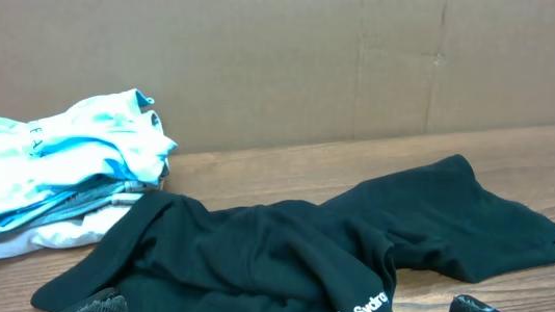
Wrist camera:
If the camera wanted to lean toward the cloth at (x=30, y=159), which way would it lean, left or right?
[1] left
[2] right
[1]
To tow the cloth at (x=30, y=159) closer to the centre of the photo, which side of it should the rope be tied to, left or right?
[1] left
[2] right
[2]
